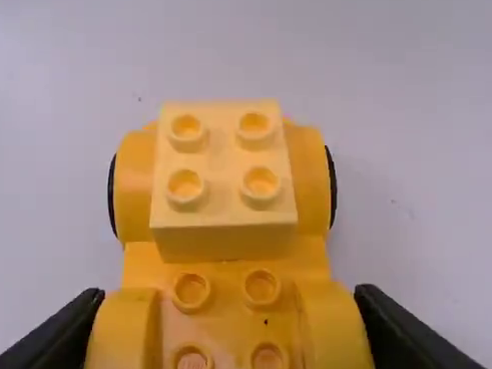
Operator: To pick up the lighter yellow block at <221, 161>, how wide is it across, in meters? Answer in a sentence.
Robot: The span of the lighter yellow block at <221, 161> from edge to edge is 0.030 meters.
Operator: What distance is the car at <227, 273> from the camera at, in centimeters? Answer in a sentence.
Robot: The distance from the camera to the car at <227, 273> is 8.6 centimeters.
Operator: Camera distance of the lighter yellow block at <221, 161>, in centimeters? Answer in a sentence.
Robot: The range from the camera to the lighter yellow block at <221, 161> is 8.7 centimeters.
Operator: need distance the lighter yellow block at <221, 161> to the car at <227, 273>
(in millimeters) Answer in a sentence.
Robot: The car at <227, 273> lies at a distance from the lighter yellow block at <221, 161> of about 24 millimeters.
